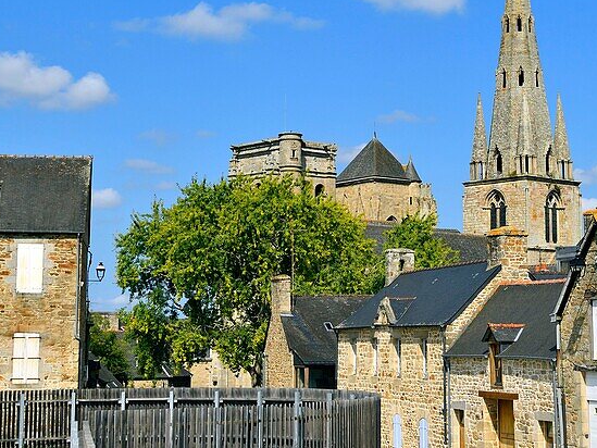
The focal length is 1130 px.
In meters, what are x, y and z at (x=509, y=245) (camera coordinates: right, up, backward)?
(6.54, -0.67, -34.80)

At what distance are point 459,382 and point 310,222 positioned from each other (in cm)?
2149

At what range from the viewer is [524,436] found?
28.2m

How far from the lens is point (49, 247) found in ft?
97.8

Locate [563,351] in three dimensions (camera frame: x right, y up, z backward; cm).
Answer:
(613, -296, -2590)

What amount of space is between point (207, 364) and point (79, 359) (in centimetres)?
3571

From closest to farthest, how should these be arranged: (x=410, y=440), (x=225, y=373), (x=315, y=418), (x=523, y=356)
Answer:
(x=315, y=418) → (x=523, y=356) → (x=410, y=440) → (x=225, y=373)

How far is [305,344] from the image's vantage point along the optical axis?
1663 inches

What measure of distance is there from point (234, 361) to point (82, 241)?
2060 centimetres

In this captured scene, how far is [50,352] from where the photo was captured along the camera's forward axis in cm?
2950

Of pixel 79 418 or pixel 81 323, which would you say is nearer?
pixel 79 418

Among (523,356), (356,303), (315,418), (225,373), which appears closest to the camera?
(315,418)

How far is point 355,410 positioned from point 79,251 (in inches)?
476

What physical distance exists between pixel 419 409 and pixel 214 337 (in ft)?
57.1

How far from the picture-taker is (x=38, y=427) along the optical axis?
23423mm

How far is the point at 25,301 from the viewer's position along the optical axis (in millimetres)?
29435

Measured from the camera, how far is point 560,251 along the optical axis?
43.9 metres

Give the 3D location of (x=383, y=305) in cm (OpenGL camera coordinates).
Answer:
(277, -264, -3691)

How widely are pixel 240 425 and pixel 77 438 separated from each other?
281 inches

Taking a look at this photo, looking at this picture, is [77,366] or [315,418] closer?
[315,418]

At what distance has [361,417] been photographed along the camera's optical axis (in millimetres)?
20661

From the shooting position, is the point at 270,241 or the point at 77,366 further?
the point at 270,241

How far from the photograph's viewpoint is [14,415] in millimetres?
23500
